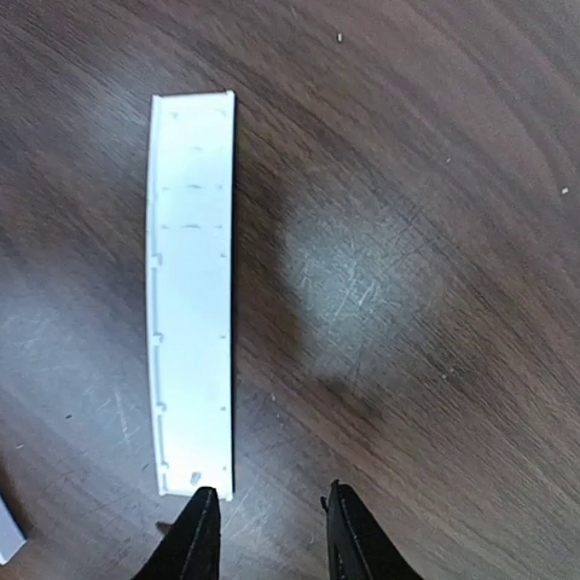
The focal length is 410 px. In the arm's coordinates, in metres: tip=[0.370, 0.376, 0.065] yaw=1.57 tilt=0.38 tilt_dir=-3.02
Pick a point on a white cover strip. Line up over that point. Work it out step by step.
White cover strip: pixel (192, 126)
Going straight down, the gripper lands at: (280, 432)
Error right in the image ≈ -0.028 m
Error up in the image ≈ 0.110 m
Image right, in the arm's axes = (cos(yaw), sin(yaw)) = (cos(1.57), sin(1.57)) = (0.001, 1.000)
Image up, in the arm's axes = (-sin(yaw), cos(yaw)) = (-1.000, 0.001)
Move = error right × image right + error up × image up = -0.028 × (0.001, 1.000) + 0.110 × (-1.000, 0.001) = (-0.110, -0.028) m
Goal = tip + move = (0.370, 0.376) + (-0.110, -0.028) = (0.260, 0.348) m
Distance to move = √((-0.110)² + (-0.028)²) = 0.114 m
Lined up to begin with (within 0.02 m)? 0.114 ≥ 0.02, so no
